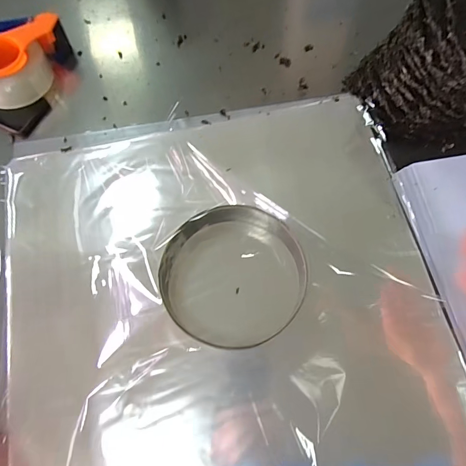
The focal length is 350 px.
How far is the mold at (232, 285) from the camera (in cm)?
44.2
